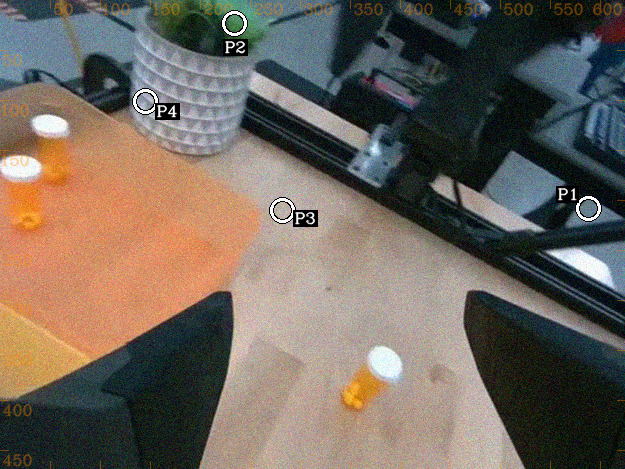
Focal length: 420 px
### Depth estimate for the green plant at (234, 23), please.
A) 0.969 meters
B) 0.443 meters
B

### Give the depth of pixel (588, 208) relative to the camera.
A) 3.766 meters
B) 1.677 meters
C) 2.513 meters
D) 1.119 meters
C

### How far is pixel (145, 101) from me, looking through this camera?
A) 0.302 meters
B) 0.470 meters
B

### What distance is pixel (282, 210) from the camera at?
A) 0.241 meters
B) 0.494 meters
B

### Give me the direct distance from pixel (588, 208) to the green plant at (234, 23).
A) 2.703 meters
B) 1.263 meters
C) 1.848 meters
A

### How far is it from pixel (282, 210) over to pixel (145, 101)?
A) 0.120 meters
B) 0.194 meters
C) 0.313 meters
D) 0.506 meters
B

